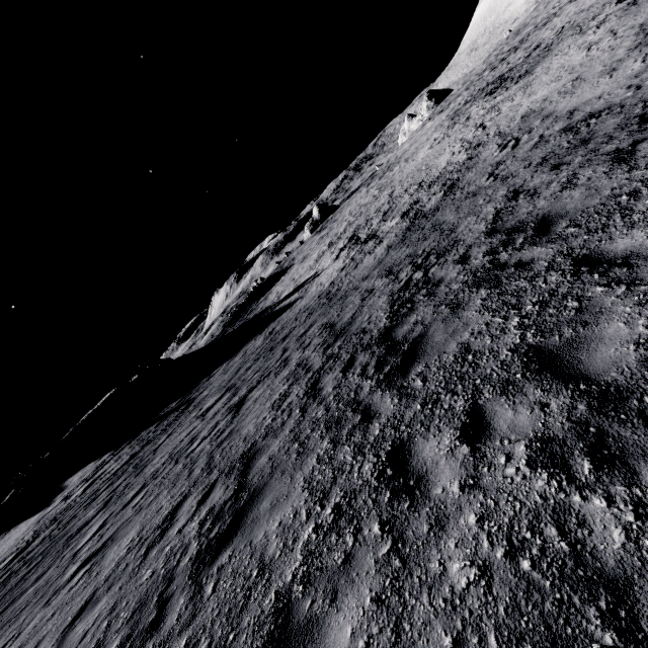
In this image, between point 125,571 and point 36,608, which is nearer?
point 125,571

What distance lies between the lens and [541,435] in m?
3.15

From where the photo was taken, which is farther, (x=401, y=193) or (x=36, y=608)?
(x=401, y=193)

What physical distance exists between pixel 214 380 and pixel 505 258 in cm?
1671

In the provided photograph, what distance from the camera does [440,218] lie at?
45.4 feet

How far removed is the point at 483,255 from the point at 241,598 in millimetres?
7930

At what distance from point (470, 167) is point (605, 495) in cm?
1865

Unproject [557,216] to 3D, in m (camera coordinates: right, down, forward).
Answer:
(4.91, -2.27, 6.81)

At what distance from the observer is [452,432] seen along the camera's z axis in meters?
3.91

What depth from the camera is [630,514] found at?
7.39 ft

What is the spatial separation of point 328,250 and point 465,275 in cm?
3046

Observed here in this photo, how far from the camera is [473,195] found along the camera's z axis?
1305cm

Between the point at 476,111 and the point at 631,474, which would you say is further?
the point at 476,111

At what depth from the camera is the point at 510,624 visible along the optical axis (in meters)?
2.19

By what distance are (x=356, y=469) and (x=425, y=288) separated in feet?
18.2

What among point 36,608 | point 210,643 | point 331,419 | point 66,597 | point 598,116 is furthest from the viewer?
point 598,116

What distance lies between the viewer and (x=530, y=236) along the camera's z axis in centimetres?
693

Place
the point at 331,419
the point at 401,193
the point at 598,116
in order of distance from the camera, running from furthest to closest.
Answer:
the point at 401,193, the point at 598,116, the point at 331,419

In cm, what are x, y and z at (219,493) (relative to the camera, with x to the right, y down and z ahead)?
(-213, 345, 658)

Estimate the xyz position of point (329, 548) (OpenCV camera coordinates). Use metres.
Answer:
(0.06, 2.55, 3.69)

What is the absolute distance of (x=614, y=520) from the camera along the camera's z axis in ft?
7.48

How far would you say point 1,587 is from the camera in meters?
11.3

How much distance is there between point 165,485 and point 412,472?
816 cm
